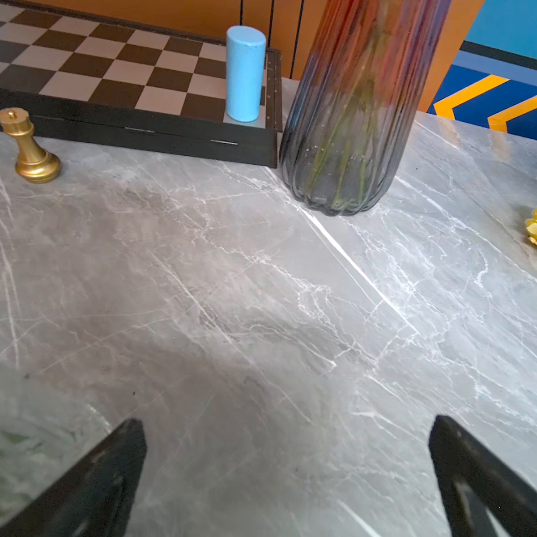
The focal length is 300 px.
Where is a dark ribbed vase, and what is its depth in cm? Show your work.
Location: (348, 139)
Edge pixels: (301, 79), (414, 115)
Apparent size = sqrt((414 - 301)**2 + (115 - 79)**2) = 119 px
Physical size ~ 8.8 cm
Depth = focal length * physical size / apparent size = 300 * 8.8 / 119 = 22.2 cm
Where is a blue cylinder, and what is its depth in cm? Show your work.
Location: (245, 74)
Edge pixels: (226, 73), (262, 74)
Apparent size = sqrt((262 - 226)**2 + (74 - 73)**2) = 36 px
Physical size ~ 2.8 cm
Depth = focal length * physical size / apparent size = 300 * 2.8 / 36 = 23.3 cm
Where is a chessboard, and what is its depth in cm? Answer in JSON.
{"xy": [78, 61], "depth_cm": 27.1}
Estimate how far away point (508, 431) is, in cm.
18.8
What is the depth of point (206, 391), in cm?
17.2
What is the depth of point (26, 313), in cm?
17.9
